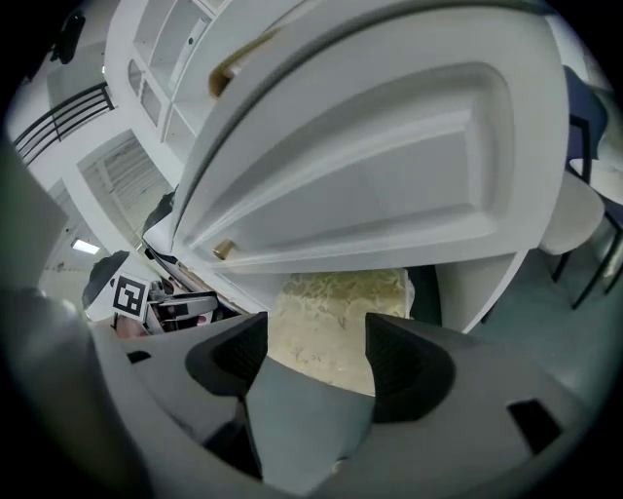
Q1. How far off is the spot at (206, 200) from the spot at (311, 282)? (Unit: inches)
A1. 12.5in.

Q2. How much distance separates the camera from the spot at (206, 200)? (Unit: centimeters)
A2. 13.4cm.

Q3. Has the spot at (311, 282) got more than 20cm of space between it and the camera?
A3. Yep.

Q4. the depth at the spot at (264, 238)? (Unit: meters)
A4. 0.147m.

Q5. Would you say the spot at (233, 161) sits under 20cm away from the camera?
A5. Yep.

